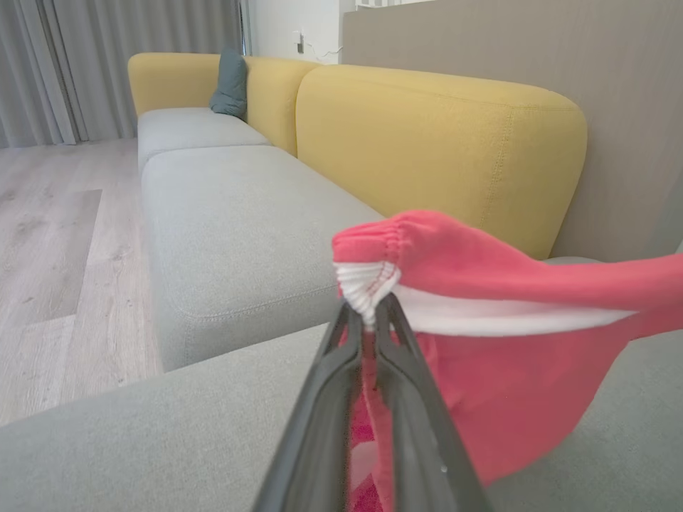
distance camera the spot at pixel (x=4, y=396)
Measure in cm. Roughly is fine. around 81 centimetres
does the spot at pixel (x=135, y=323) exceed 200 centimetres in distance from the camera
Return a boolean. false
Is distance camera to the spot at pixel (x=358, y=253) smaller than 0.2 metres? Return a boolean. true
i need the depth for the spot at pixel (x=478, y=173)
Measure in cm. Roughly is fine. around 68 centimetres
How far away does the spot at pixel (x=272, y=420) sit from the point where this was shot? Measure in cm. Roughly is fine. around 35 centimetres
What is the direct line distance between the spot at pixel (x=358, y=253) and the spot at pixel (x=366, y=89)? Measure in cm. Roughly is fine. around 107 centimetres
